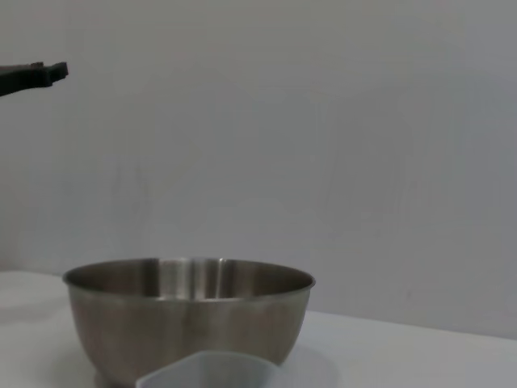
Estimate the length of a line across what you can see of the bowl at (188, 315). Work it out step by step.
Physical span ≈ 20.0 cm
Edge pixels: (77, 330), (310, 294)
Span in pixels = sqrt((310 - 77)^2 + (330 - 294)^2) = 236 px
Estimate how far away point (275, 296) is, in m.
0.404
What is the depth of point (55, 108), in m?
0.867
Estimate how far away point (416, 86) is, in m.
0.640
